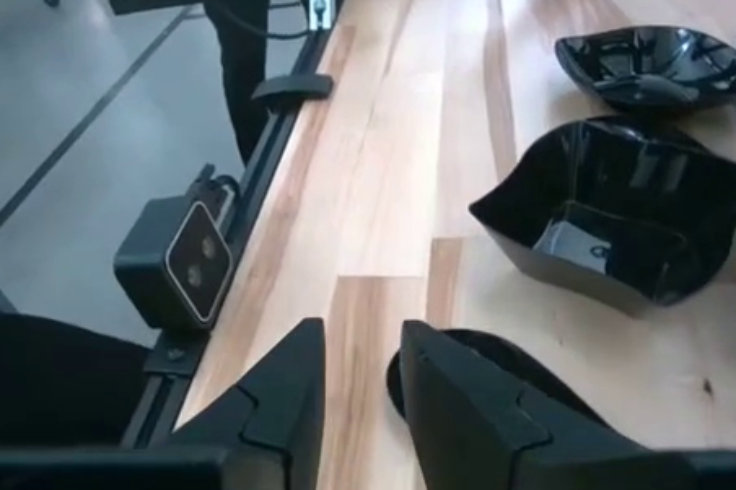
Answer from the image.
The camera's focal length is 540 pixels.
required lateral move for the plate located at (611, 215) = Right.
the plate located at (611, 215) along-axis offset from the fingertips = 0.146 m.
